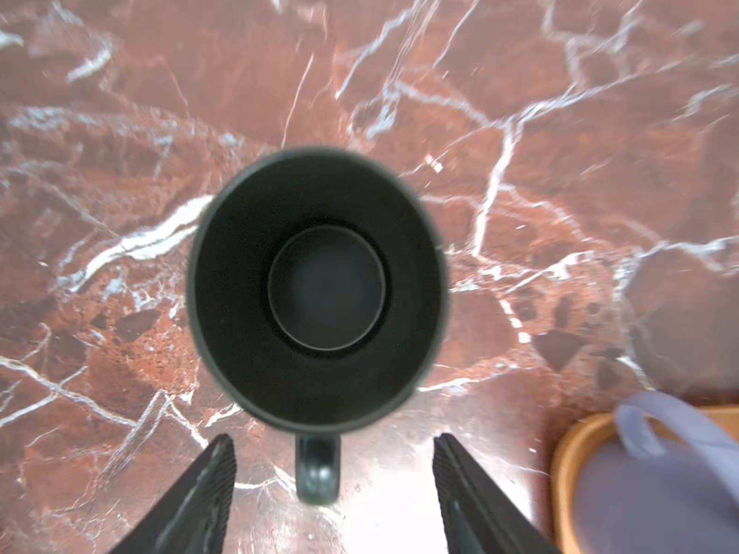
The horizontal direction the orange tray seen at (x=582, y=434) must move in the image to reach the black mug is left.
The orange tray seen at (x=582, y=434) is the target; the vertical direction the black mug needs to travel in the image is down.
